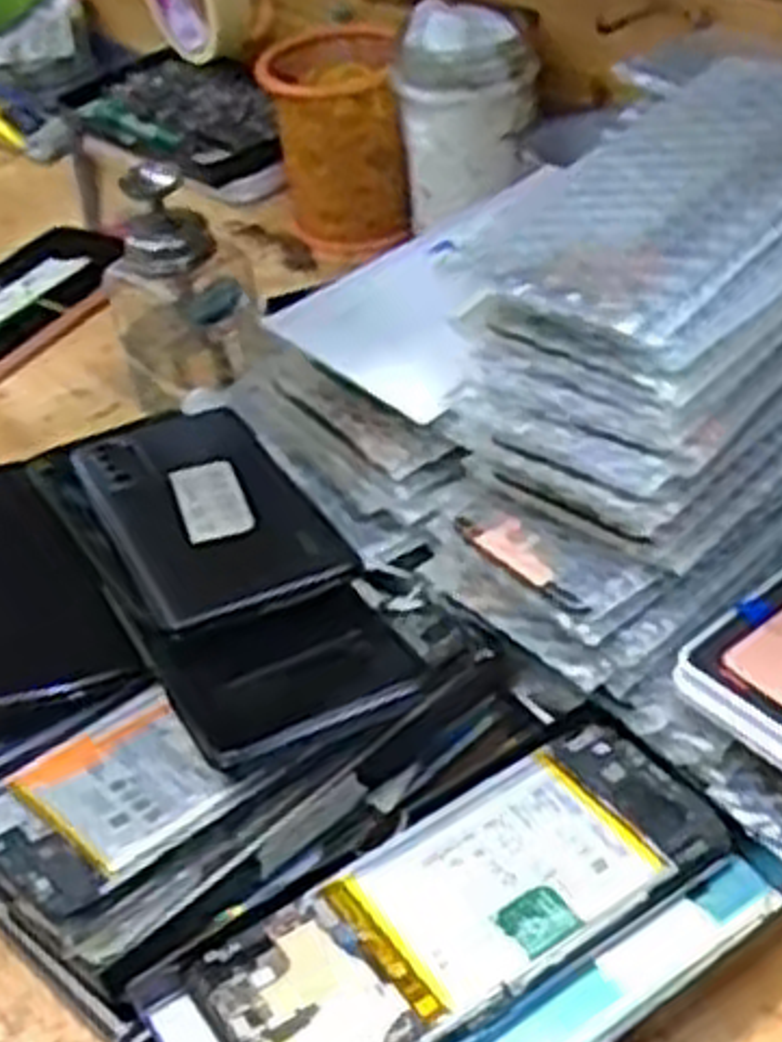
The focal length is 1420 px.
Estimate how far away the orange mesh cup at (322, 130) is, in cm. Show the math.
Edges: (322, 26), (342, 266)
True size ≈ 13.7 cm
Apparent size = √((342 − 322)² + (266 − 26)²) = 241 px
Distance = focal length × true size / apparent size = 1420 × 13.7 / 241 = 80.7 cm
